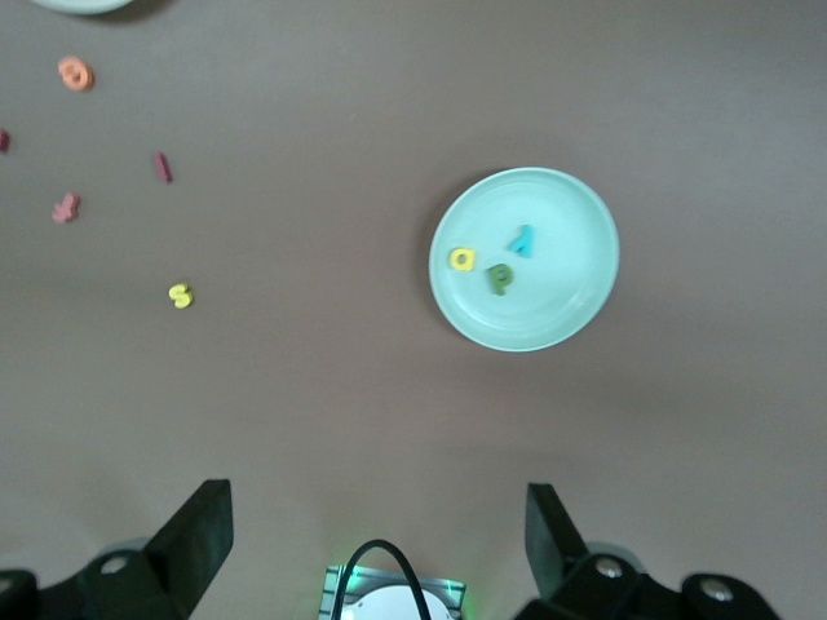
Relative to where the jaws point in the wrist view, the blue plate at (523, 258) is 0.073 metres up.
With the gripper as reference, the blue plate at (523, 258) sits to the right.
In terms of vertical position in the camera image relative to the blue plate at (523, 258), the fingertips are further down.
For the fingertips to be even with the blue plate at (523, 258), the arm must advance 0.392 metres.
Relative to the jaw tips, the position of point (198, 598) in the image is lower.
